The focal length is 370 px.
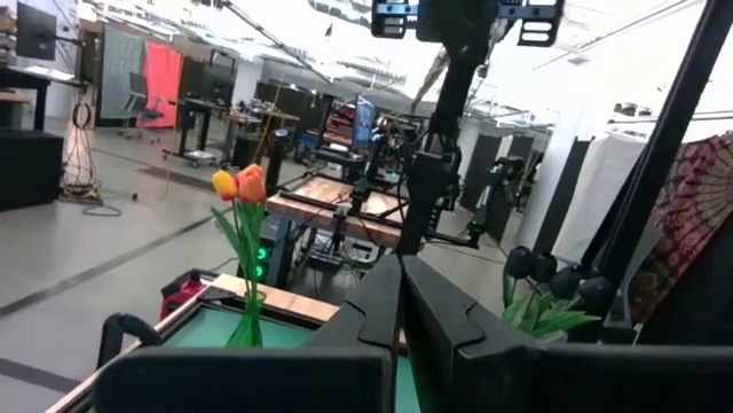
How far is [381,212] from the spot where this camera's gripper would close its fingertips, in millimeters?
1820

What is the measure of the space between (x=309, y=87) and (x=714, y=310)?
15.908ft

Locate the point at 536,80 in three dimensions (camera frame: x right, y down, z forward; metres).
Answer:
(2.150, -1.648, 4.726)

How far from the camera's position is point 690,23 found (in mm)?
3530

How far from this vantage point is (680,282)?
2.37 metres

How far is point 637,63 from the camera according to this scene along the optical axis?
13.006 feet

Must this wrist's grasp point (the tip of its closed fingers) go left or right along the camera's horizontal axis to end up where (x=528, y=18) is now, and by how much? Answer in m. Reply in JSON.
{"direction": "right", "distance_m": 0.134}

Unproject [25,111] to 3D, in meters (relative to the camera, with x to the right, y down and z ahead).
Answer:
(-3.102, -0.883, 3.320)

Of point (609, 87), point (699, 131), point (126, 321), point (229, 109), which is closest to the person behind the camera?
point (126, 321)

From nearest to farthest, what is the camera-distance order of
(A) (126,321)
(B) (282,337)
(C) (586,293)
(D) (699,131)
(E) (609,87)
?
(C) (586,293) < (A) (126,321) < (B) (282,337) < (D) (699,131) < (E) (609,87)

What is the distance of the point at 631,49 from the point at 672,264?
9.213ft

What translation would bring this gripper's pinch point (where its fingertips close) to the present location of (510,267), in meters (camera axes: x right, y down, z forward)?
(0.192, 0.064, 0.418)

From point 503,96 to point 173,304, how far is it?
450.7cm

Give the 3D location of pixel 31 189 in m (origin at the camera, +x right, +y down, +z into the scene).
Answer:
(-2.688, -0.157, 2.923)

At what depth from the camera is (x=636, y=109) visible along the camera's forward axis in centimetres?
397.6

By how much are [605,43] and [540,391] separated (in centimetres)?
544.0

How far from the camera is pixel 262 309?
78.8 centimetres

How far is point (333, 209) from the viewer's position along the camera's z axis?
186.9cm

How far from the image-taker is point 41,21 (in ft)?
10.96

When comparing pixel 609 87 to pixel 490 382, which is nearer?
pixel 490 382

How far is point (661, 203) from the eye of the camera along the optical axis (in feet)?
8.58

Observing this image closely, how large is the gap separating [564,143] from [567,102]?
575mm

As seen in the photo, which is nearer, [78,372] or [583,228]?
[78,372]

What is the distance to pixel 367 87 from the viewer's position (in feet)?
17.13

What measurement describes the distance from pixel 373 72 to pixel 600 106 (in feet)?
9.43

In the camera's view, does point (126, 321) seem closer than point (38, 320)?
Yes

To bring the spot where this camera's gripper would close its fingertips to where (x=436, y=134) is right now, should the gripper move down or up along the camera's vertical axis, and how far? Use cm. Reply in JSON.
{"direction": "up", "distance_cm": 14.6}
